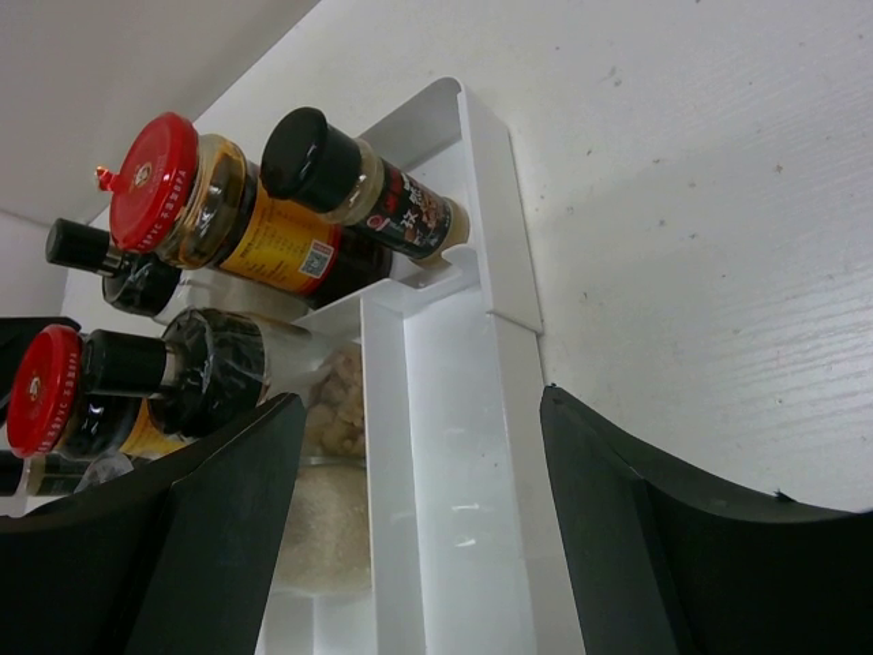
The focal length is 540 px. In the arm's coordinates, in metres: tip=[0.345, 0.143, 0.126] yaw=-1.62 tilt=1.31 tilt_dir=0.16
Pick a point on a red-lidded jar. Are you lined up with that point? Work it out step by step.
Red-lidded jar: pixel (193, 205)
Where the gripper would land if it went straight down: (586, 444)
Offset right in the image: about -0.109 m
Offset up in the image: about 0.100 m
Image right, in the arm's axes = (cos(yaw), sin(yaw)) = (cos(-1.62), sin(-1.62)) = (-0.049, -0.999)
Image up, in the arm's axes = (-sin(yaw), cos(yaw)) = (0.999, -0.049)
Move = offset right * image right + offset up * image up = -0.109 * (-0.049, -0.999) + 0.100 * (0.999, -0.049) = (0.105, 0.104) m
Target = tip + move = (0.345, 0.143) + (0.105, 0.104) = (0.450, 0.247) m
Distance to move = sqrt(0.105^2 + 0.104^2) = 0.148 m
Lined up (within 0.02 m)? 0.148 >= 0.02, so no
